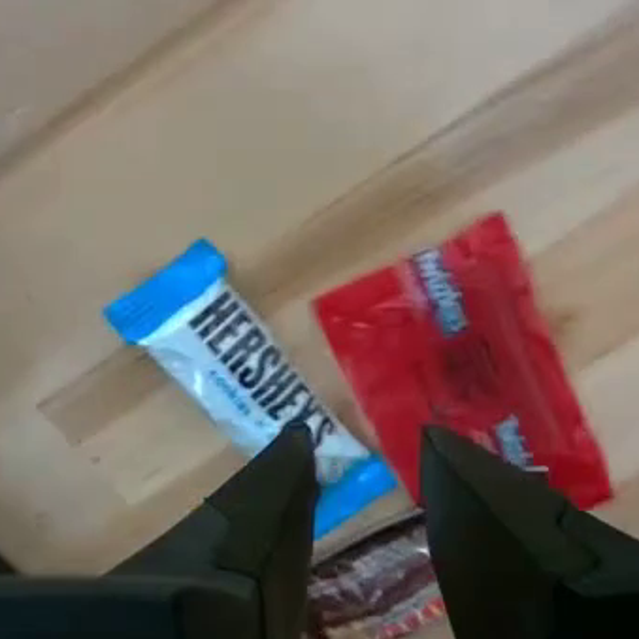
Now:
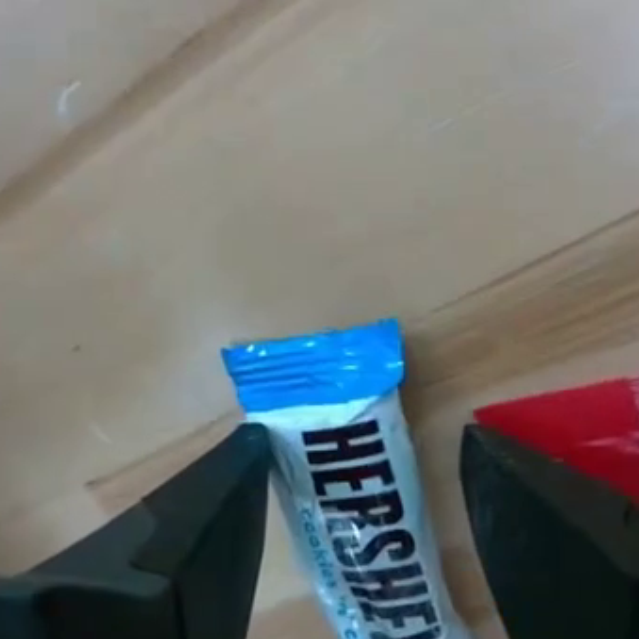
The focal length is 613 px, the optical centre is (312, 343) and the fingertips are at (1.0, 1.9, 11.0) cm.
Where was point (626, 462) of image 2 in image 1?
[397, 312]
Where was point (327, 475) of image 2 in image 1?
[216, 339]
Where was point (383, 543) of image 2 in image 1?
[264, 360]
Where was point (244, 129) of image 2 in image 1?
[142, 137]
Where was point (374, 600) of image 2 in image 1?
[273, 401]
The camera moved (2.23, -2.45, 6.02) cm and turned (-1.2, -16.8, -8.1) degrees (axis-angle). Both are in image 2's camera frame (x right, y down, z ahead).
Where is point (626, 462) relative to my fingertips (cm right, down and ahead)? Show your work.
In image 1: (397, 312)
Lens distortion: small
Corrected for the turn = (397, 312) rotated by (1.2, 16.8, 8.1) degrees = (598, 323)
Parallax in y = 323 − 462 = -139 px
Pixels from centre = 323 − 343 = -20 px
Depth = (focal length × move down − pixels from centre × move ahead) ÷ parallax = (613 × (-2.45) − (-20) × 6.02) ÷ (-139) = (-1501.85 − (-120.4)) ÷ (-139) = -1381.45 ÷ (-139) = 9.9 cm
Right of the camera = (x − centre x) × depth ÷ focal length = (626 − 312) × 9.9 ÷ 613 = 5.1 cm
Down from the camera = (y − centre y) × depth ÷ focal length = (462 − 343) × 9.9 ÷ 613 = 1.9 cm
Offset = (right, down, depth) − fingertips = (5.1, 1.9, 9.9) − (1.0, 1.9, 11.0) = (4.1, 0.0, -1.1) cm
Would closing now pinch that exact spot? maybe
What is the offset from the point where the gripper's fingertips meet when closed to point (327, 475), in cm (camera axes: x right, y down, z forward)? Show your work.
In image 1: (216, 339)
Lens distortion: small
Corrected for the turn = (216, 339) rotated by (1.2, 16.8, 8.1) degrees = (399, 325)
Parallax in y = 325 − 475 = -150 px
Pixels from centre = 325 − 343 = -18 px
Depth = (focal length × move down − pixels from centre × move ahead) ÷ parallax = (613 × (-2.45) − (-18) × 6.02) ÷ (-150) = (-1501.85 − (-108.36)) ÷ (-150) = -1393.49 ÷ (-150) = 9.3 cm
Right of the camera = (x − centre x) × depth ÷ focal length = (327 − 312) × 9.3 ÷ 613 = 0.2 cm
Down from the camera = (y − centre y) × depth ÷ focal length = (475 − 343) × 9.3 ÷ 613 = 2.0 cm
Offset = (right, down, depth) − fingertips = (0.2, 2.0, 9.3) − (1.0, 1.9, 11.0) = (-0.8, 0.1, -1.7) cm
Would closing now pinch that exact spot? yes
